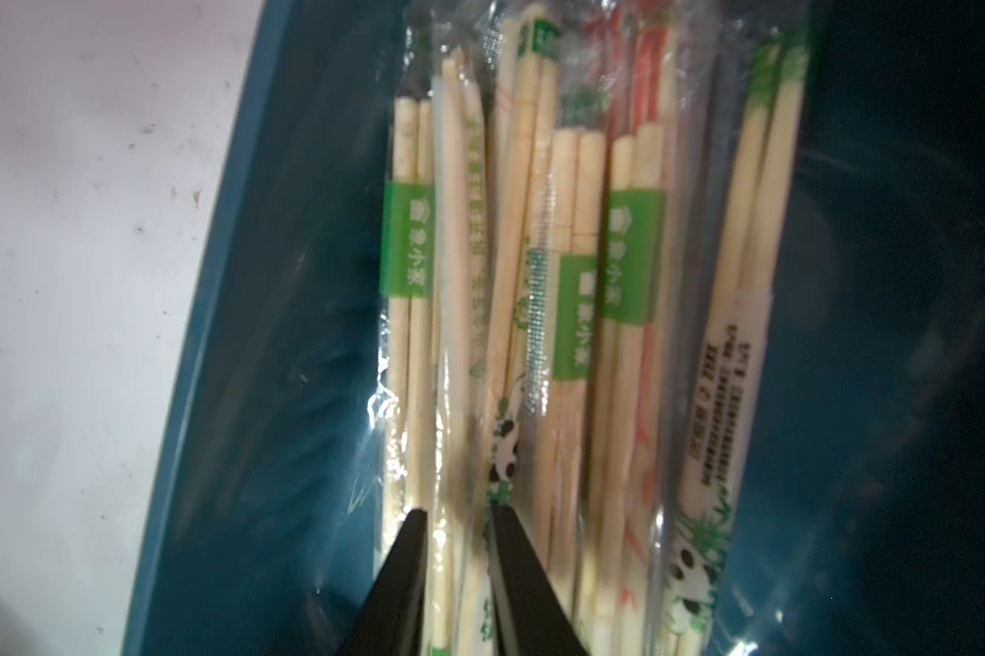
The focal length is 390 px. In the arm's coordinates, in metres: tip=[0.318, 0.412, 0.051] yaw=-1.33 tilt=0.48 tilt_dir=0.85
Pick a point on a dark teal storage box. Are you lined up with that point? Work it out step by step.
Dark teal storage box: pixel (884, 557)
Where the gripper would land: (480, 503)
Gap right in the image ≈ 0.099 m
Gap up in the image ≈ -0.007 m
Image right, in the arm's axes = (cos(yaw), sin(yaw)) = (cos(-1.33), sin(-1.33)) = (0.238, -0.971)
Image up, in the arm's axes = (-sin(yaw), cos(yaw)) = (0.971, 0.238)
Move = gap right × image right + gap up × image up = 0.099 × (0.238, -0.971) + (-0.007) × (0.971, 0.238) = (0.017, -0.098) m
Target = tip + move = (0.318, 0.412) + (0.017, -0.098) = (0.335, 0.314) m
Distance to move = √(0.017² + (-0.098)²) = 0.099 m
Lined up (within 0.02 m)? 0.099 ≥ 0.02, so no
